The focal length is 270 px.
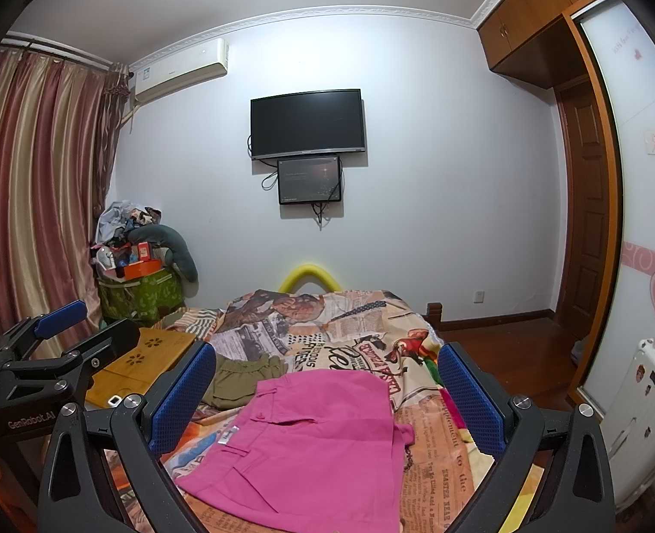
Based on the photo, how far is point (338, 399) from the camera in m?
0.525

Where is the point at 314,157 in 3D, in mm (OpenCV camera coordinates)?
(-82, -672, 1548)

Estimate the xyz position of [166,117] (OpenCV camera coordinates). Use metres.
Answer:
(-1.262, -1.183, 1.574)

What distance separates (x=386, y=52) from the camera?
1.395 meters

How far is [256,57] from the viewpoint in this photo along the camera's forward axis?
144.2cm

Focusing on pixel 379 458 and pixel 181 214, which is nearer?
pixel 379 458

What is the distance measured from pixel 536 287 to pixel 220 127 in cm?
278.0

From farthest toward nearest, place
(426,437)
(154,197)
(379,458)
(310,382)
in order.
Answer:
(154,197) > (310,382) > (426,437) > (379,458)

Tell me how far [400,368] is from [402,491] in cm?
36.1

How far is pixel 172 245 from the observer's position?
1.617m

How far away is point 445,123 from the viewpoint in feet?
4.926

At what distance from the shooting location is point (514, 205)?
1597mm

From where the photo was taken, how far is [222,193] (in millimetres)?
1696

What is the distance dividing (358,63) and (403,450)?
2.019m

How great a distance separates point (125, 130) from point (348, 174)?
1.999 metres

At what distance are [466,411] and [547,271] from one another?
2441 mm

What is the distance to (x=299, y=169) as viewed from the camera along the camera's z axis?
1.564m

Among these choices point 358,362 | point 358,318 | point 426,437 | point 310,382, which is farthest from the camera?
point 358,318

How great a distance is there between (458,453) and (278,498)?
0.307 m

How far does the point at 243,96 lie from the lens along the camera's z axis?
1.527 metres

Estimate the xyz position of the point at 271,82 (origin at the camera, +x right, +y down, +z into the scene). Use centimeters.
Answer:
(-38.7, -127.9, 149.4)

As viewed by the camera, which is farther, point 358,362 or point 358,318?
point 358,318

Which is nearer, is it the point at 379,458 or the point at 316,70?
the point at 379,458
